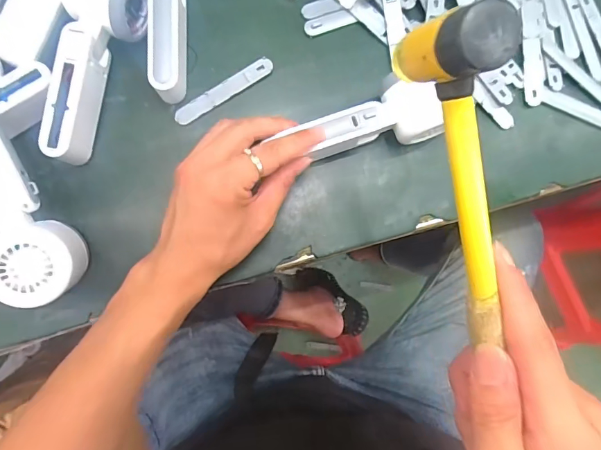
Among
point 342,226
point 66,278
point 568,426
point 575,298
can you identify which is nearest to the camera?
point 568,426

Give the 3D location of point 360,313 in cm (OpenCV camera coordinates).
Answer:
(12.9, 19.4, 88.9)

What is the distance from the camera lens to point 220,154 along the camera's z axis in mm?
281

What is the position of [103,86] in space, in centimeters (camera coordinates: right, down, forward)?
(-16.6, -11.6, 34.0)

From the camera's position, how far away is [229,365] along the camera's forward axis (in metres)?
0.490

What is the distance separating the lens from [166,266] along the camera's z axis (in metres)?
0.292

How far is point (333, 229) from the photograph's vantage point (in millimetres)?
354

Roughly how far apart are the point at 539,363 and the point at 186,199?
0.228m

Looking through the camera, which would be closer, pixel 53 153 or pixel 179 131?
pixel 53 153

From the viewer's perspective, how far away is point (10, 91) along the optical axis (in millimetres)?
313

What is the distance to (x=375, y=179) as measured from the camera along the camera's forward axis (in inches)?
14.20

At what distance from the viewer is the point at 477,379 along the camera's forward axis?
0.665 feet

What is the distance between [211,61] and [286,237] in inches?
6.64

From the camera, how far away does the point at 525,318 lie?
0.196m

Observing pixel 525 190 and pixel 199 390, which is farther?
pixel 199 390

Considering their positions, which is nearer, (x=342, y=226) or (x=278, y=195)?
(x=278, y=195)

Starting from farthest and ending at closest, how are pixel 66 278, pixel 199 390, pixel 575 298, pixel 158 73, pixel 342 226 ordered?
pixel 575 298 > pixel 199 390 > pixel 342 226 > pixel 158 73 > pixel 66 278

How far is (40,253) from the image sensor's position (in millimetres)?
276

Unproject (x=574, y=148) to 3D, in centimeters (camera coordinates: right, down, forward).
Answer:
(25.0, -7.0, 37.7)

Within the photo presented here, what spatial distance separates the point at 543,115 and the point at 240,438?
16.28 inches

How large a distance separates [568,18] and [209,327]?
510 millimetres

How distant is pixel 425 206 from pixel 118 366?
27.2 cm

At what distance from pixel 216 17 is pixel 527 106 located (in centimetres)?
29.1
